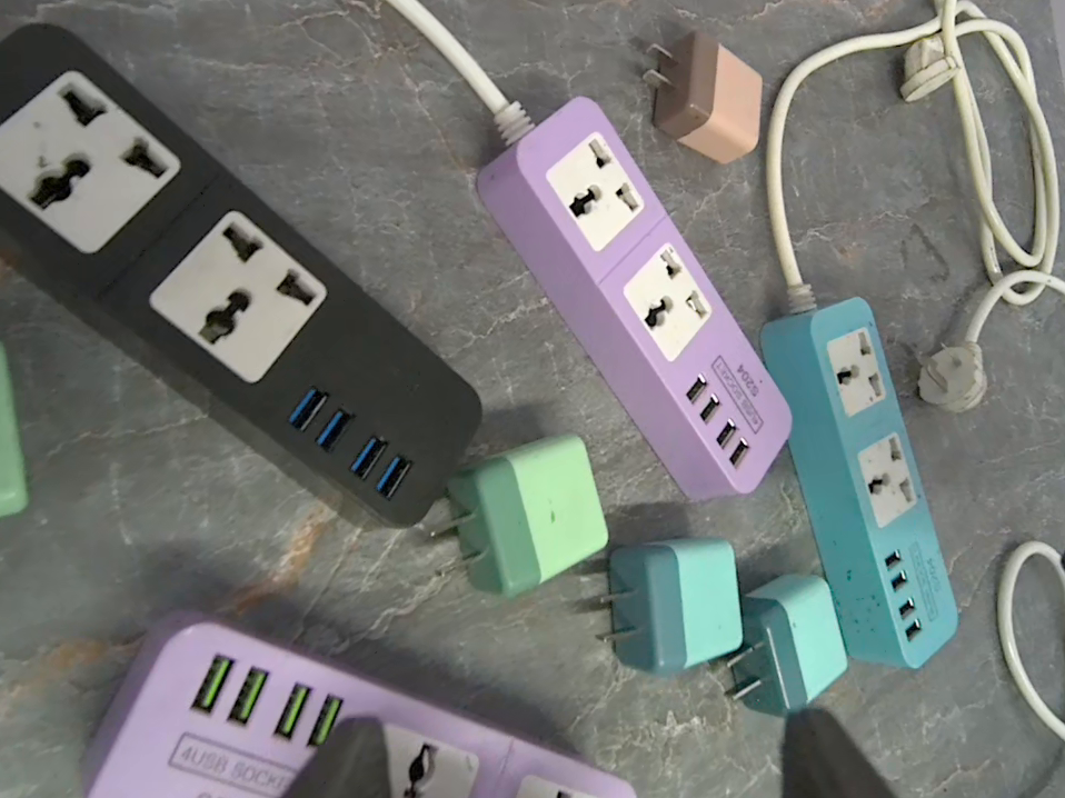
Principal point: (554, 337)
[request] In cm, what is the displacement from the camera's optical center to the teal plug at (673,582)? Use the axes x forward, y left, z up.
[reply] (27.8, -3.7, -8.6)
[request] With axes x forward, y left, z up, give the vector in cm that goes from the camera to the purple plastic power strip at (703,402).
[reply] (29.7, -5.2, -2.6)
